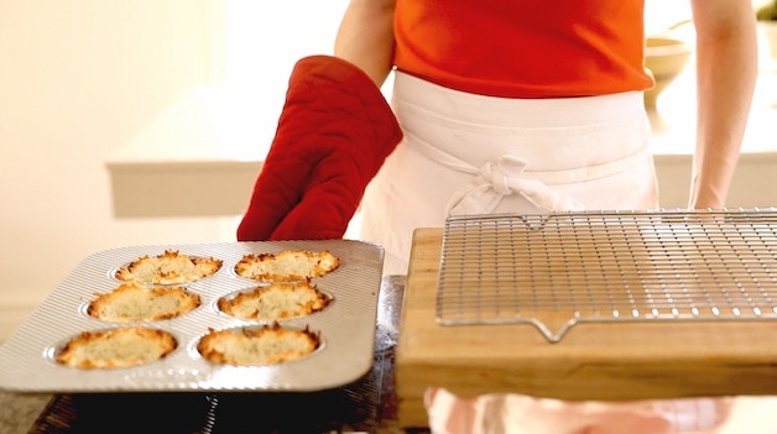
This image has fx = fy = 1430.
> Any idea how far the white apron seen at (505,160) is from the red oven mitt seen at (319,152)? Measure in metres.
0.23
